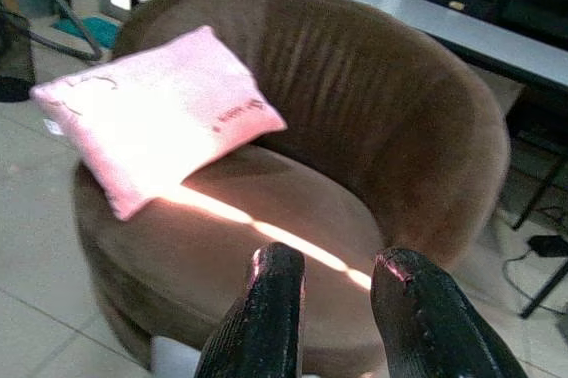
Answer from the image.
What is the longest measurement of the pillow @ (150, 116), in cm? 34.6 cm
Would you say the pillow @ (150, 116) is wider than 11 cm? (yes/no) yes
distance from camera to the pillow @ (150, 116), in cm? 70.6 cm
